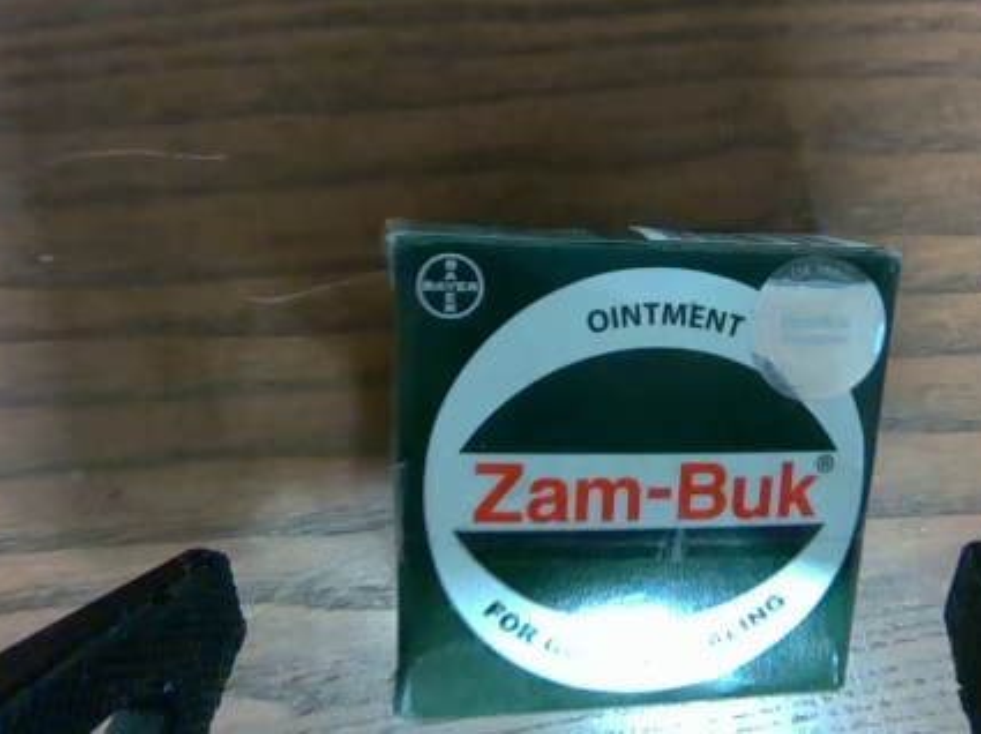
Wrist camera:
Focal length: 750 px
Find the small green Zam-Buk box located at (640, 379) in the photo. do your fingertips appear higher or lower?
The fingertips are lower in the photo.
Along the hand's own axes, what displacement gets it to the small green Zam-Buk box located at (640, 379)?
I'd say 0.8 centimetres right, 2.7 centimetres up and 0.6 centimetres forward.
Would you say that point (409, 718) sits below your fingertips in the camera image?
Yes.
